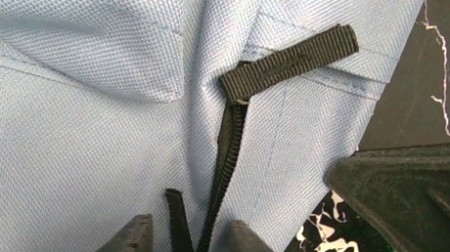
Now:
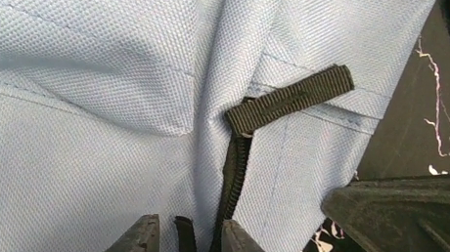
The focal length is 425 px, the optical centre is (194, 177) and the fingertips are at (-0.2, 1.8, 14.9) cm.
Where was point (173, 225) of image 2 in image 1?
[164, 199]
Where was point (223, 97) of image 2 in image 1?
[216, 61]
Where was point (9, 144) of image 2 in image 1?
out of view
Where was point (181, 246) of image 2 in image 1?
[171, 217]
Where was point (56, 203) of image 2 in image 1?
[44, 187]
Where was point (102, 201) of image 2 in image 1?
[90, 175]
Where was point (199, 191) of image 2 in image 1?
[192, 163]
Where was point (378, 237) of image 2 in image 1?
[384, 210]
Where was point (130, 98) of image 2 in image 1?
[115, 61]
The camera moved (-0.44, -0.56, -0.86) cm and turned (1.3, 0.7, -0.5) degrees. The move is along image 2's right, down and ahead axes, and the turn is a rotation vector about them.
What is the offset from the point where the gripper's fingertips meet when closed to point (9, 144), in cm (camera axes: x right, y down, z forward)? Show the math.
In image 1: out of view, so can't triangulate
Estimated depth ~ 13.7 cm
Right of the camera = (x - centre x) * depth / focal length = (9 - 194) * 13.7 / 425 = -6.0 cm
Down from the camera = (y - centre y) * depth / focal length = (144 - 177) * 13.7 / 425 = -1.1 cm
Offset = (right, down, depth) - fingertips = (-6.0, -1.1, 13.7) - (-0.2, 1.8, 14.9) = (-5.8, -2.9, -1.2) cm
Between the fingers? no
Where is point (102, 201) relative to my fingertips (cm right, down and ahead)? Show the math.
In image 1: (90, 175)
Lens distortion: small
Without the rotation = (90, 175) rotated by (-1.3, -0.7, 0.5) degrees = (84, 184)
Disparity in x = 84 - 102 = -18 px
Pixels from centre = 84 - 194 = -110 px
Depth = (focal length * move right - pixels from centre * move ahead) / disparity = (425 * (-0.44) - (-110) * (-0.86)) / (-18) = (-187 - 94.6) / (-18) = -281.6 / (-18) = 15.6 cm
Right of the camera = (x - centre x) * depth / focal length = (102 - 194) * 15.6 / 425 = -3.4 cm
Down from the camera = (y - centre y) * depth / focal length = (201 - 177) * 15.6 / 425 = 0.9 cm
Offset = (right, down, depth) - fingertips = (-3.4, 0.9, 15.6) - (-0.2, 1.8, 14.9) = (-3.2, -0.9, 0.7) cm
Between the fingers? maybe
